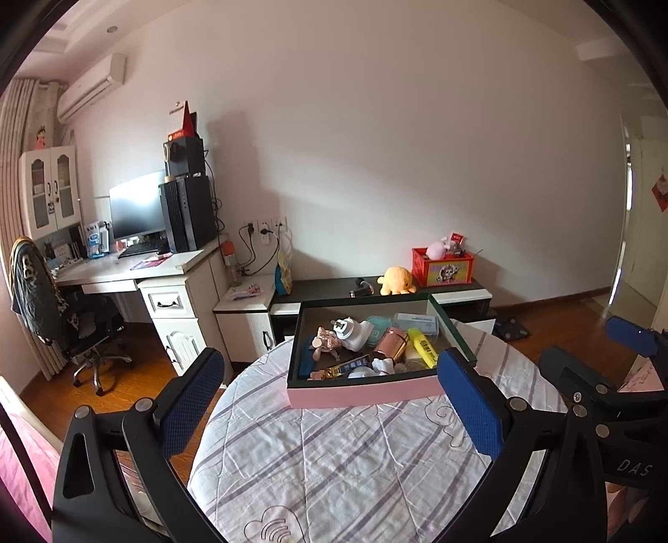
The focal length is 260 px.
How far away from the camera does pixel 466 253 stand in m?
1.372

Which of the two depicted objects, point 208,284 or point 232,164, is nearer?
point 208,284

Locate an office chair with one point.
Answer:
(63,309)

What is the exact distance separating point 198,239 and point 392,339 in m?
1.110

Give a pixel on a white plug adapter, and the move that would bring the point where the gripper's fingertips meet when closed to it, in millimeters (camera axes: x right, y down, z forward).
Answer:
(349, 332), offset (34, 58, 282)

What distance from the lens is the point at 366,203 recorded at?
1.395 m

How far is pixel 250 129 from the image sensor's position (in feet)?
4.070

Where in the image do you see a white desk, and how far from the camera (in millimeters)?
(138, 267), 1011 millimeters

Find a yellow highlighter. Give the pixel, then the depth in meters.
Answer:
(422, 343), 0.395 meters

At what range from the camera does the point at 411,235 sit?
4.782ft

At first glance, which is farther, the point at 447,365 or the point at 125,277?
the point at 125,277

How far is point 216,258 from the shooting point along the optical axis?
1.283m

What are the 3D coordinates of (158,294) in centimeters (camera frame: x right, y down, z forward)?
(-78.2, 8.6, 99.6)

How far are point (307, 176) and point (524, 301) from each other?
1880 mm

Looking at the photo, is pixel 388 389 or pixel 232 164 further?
pixel 232 164

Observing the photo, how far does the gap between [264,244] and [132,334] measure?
58.73 inches

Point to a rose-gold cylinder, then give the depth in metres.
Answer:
(393, 343), 0.397 metres

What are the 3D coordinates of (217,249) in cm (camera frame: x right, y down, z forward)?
(-60.6, -14.4, 131.2)

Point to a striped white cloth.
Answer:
[334, 460]

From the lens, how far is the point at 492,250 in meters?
1.483

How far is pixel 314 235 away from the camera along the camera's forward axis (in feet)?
4.802

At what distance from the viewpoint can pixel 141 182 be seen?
46.27 inches

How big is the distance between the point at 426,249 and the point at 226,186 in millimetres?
1243
